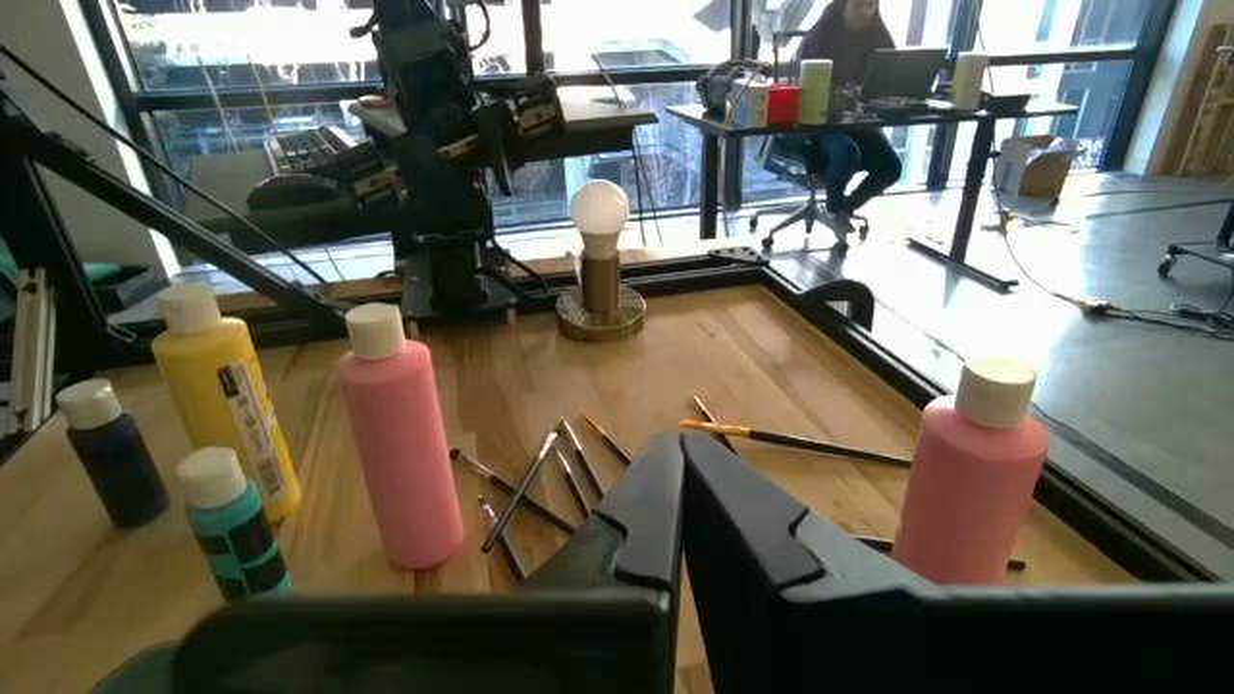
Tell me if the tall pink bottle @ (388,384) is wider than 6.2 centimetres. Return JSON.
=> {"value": false}
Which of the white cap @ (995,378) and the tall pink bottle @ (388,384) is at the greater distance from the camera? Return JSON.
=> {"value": "tall pink bottle"}
